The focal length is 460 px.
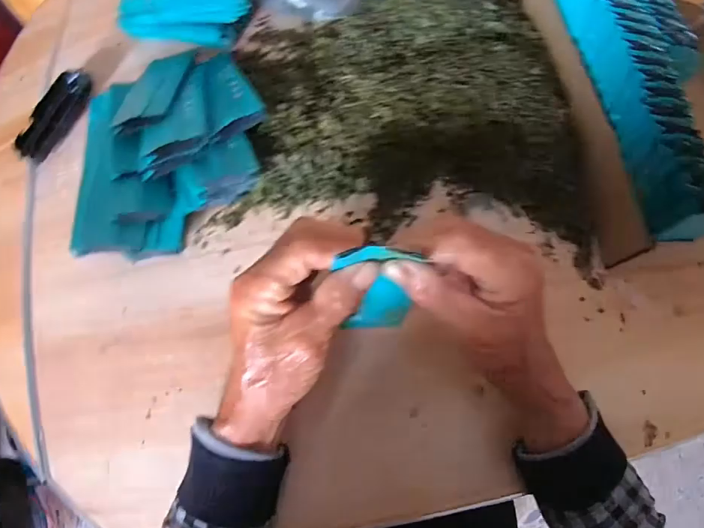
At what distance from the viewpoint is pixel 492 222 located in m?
0.402

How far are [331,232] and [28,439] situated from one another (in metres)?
0.349

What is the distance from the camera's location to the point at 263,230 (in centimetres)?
39.2

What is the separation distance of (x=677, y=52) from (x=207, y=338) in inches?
19.07

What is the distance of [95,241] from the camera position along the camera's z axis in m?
0.343

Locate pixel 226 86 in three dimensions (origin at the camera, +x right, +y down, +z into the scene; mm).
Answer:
(-115, -167, 395)

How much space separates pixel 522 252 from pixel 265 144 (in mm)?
236

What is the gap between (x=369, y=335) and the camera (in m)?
0.388

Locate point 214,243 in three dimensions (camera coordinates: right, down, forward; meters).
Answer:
(-0.118, -0.019, 0.388)

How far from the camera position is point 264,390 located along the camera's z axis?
10.74 inches

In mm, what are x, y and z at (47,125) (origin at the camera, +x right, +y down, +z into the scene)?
(-322, -160, 399)

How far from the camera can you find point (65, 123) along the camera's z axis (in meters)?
0.410

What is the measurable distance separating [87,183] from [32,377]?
18.9 centimetres

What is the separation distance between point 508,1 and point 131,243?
0.494 meters

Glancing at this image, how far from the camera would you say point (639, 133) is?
1.010 feet

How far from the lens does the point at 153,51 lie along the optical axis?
439mm

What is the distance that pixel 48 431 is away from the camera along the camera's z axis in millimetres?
341
